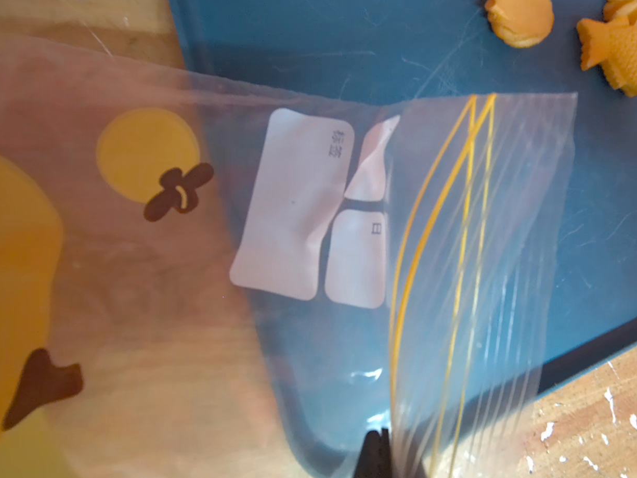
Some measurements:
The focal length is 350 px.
In three-dimensional space, how far apart are the spot at column 95, row 365 and the spot at column 604, row 247? Measure in cm. Round it. Leave out the unit.
Answer: 27
How far is it from the spot at column 427, row 23 over to the spot at column 617, row 397? Measure in cm. Round it. Leave out the unit.
Answer: 25
Camera distance of the spot at column 604, row 247? Measure in cm. Round it. Leave out the unit.
Answer: 19
Distance from the spot at column 71, row 180 to the spot at column 494, row 90? Measure in cm. Round it. Leave out the unit.
Answer: 20
Depth estimate for the spot at column 427, row 23, please. Measure in cm. Round it. Leave out the unit.
Answer: 18
Which one's further back, the spot at column 95, row 365 or the spot at column 617, row 397?
Answer: spot at column 617, row 397
how far away is the spot at column 184, row 414 from the camera in this shot
Measure in cm. Round it. Leave out the unit.
Answer: 16
Along the viewing direction, how far away is the spot at column 494, row 90? Measure in cm. Round it. Leave out the unit.
Answer: 19
